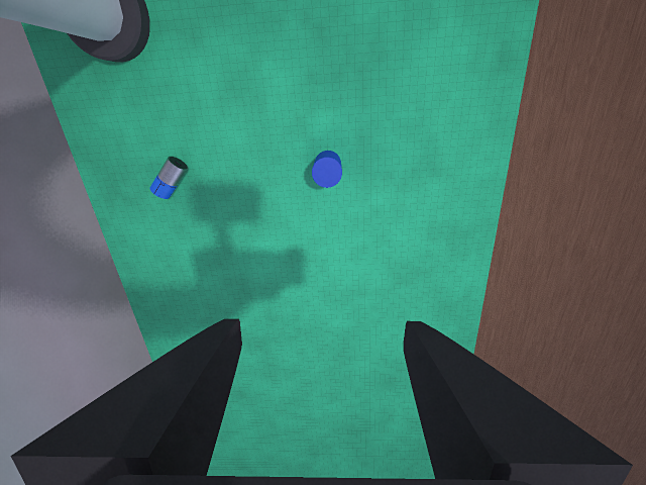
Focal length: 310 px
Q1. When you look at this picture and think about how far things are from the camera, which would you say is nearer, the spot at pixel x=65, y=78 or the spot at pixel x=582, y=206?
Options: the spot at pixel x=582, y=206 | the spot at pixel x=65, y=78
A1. the spot at pixel x=65, y=78

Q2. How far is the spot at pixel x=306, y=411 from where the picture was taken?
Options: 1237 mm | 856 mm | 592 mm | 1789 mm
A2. 592 mm

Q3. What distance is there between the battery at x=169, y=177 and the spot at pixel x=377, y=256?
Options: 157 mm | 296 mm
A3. 296 mm

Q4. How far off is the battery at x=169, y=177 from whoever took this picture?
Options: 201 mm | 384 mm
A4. 384 mm

